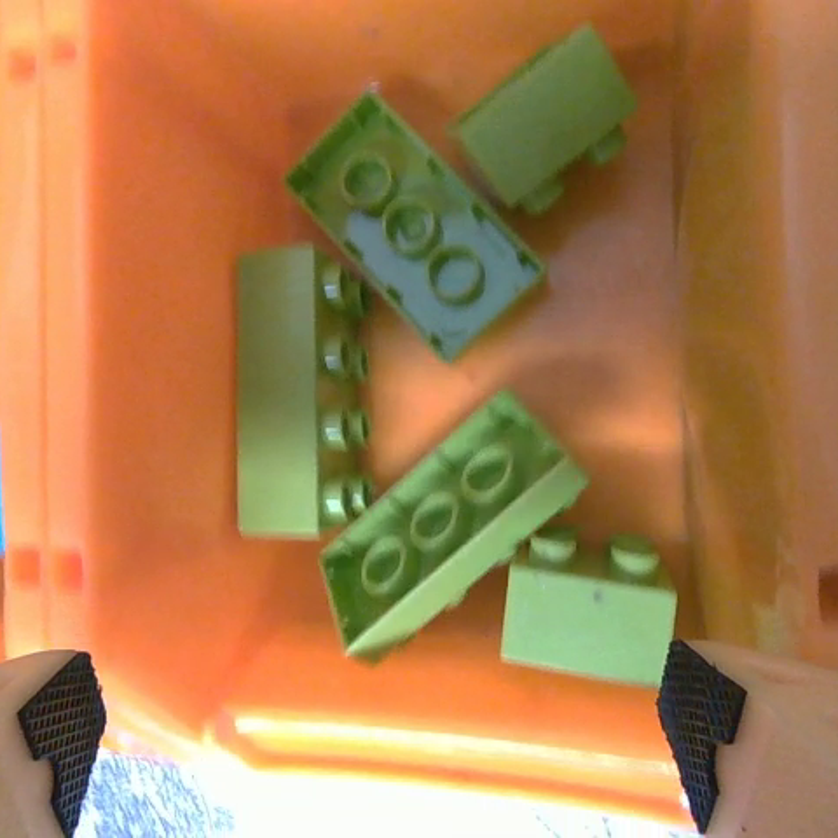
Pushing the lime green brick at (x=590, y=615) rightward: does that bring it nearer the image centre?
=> no
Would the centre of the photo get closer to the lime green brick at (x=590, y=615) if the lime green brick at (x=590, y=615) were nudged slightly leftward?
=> yes
